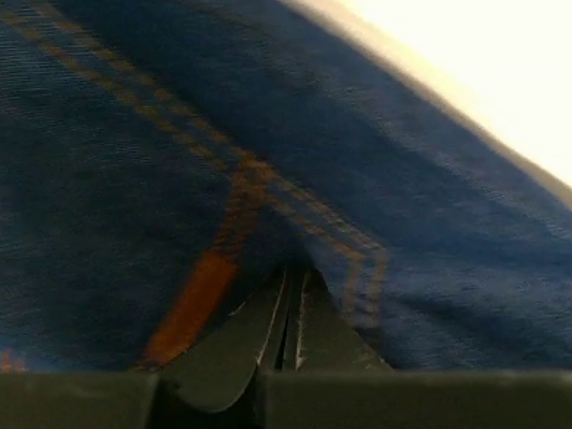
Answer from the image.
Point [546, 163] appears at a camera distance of 14.6 centimetres.
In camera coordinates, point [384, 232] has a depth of 14.4 centimetres.
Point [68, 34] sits 11.6 centimetres from the camera.
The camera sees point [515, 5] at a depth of 11.7 centimetres.
